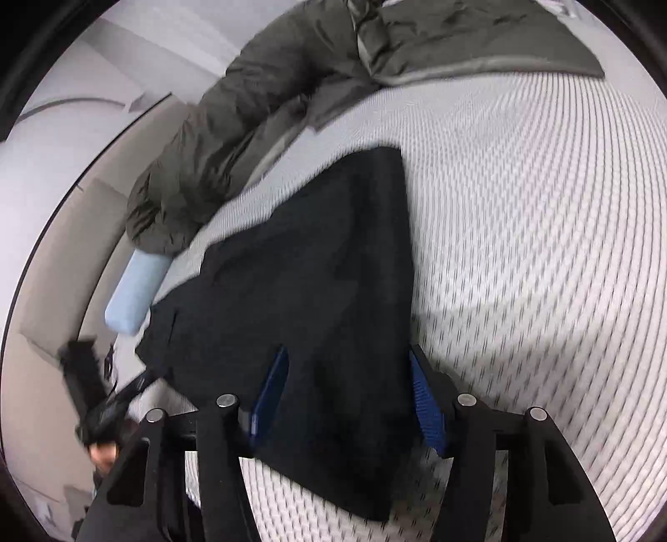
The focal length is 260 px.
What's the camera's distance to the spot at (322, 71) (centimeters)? 46.4 cm.
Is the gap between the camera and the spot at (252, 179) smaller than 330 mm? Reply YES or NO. NO
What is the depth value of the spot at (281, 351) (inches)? Roughly 4.3 in from the viewpoint.
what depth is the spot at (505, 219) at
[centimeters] Approximately 14.5 cm.
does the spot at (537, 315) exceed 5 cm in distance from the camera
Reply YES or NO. YES
